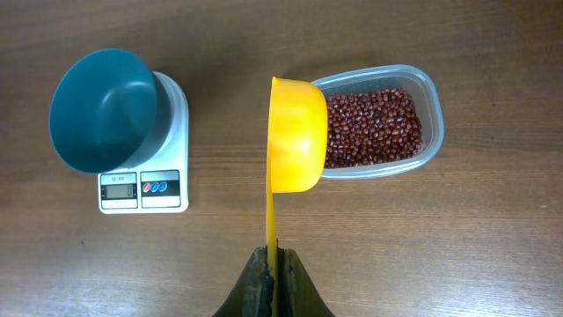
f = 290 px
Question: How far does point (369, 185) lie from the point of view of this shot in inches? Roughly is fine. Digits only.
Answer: 15

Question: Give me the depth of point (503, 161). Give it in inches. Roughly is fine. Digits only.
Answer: 14

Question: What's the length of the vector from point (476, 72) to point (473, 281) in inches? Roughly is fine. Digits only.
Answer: 10

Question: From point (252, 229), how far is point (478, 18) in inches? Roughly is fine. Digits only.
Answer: 17

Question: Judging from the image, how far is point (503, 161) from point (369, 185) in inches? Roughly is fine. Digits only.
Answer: 6

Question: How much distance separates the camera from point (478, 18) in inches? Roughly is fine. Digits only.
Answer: 15

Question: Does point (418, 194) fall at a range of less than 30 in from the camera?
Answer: Yep

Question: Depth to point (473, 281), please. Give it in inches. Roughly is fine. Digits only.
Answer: 13

